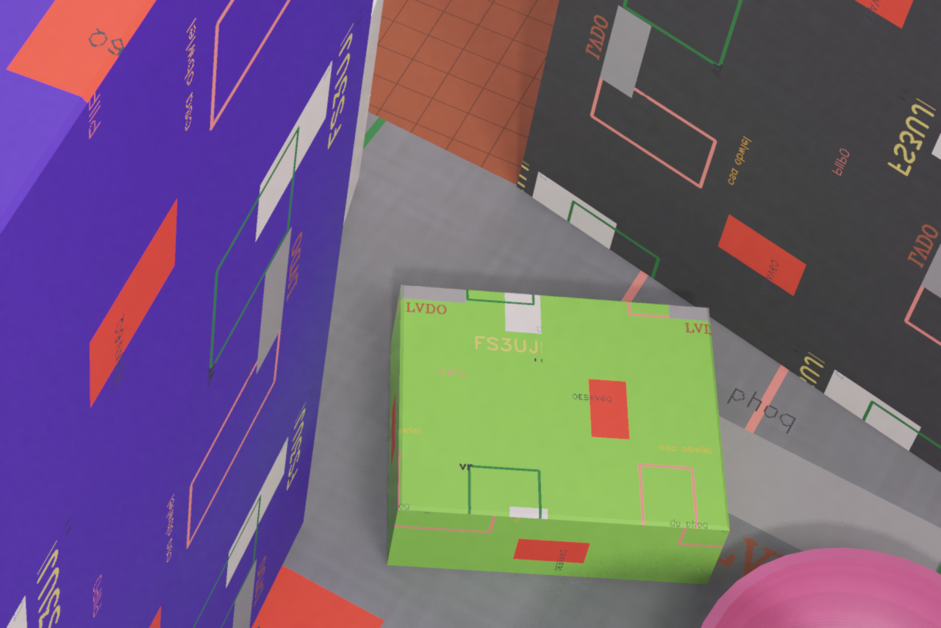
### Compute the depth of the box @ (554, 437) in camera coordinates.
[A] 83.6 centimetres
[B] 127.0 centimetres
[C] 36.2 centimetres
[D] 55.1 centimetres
[D] 55.1 centimetres

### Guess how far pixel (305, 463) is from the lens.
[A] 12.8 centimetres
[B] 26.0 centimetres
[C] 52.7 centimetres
[C] 52.7 centimetres

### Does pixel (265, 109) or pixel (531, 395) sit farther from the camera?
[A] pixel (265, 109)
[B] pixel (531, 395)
[B] pixel (531, 395)

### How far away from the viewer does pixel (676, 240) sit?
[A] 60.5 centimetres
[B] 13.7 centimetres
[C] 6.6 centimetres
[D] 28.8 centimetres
[A] 60.5 centimetres

